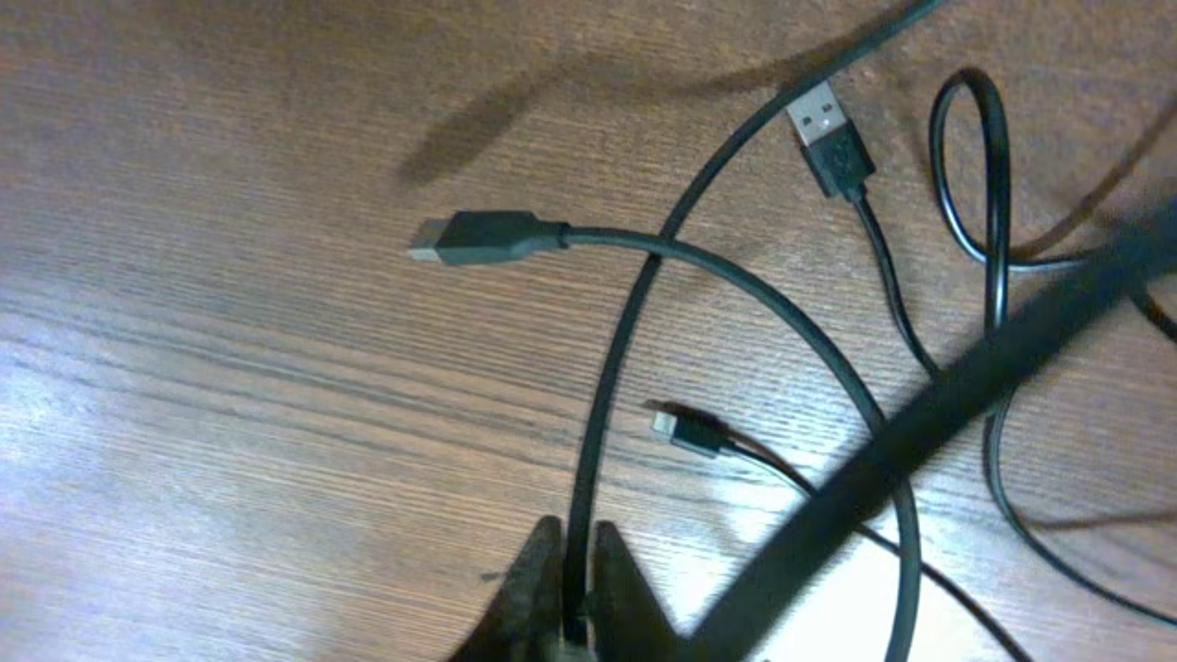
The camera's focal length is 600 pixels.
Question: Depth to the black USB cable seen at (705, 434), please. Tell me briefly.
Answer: About 19.4 cm.

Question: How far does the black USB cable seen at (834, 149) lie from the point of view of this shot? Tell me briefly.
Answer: It's about 16.3 cm away.

